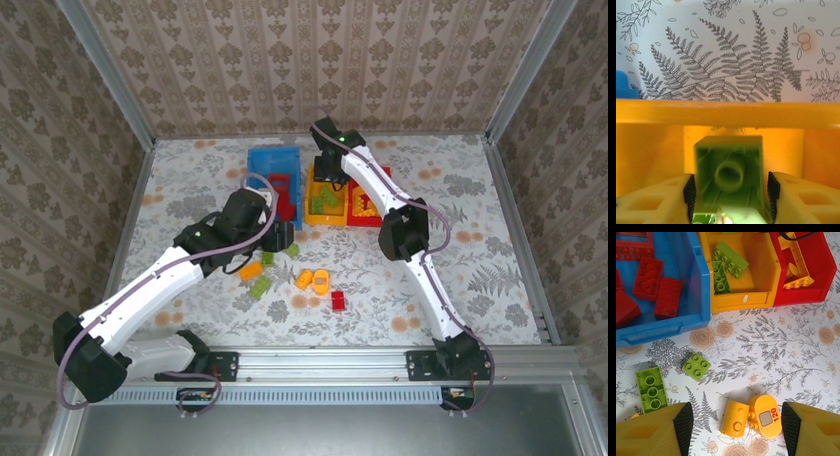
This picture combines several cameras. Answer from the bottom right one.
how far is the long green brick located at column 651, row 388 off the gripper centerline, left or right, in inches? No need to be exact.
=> left by 4 in
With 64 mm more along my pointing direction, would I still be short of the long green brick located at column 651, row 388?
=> yes
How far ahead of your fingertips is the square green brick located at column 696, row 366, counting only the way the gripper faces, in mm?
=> 157 mm
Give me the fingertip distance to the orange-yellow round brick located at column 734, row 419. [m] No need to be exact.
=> 0.18 m
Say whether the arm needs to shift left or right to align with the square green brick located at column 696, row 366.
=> left
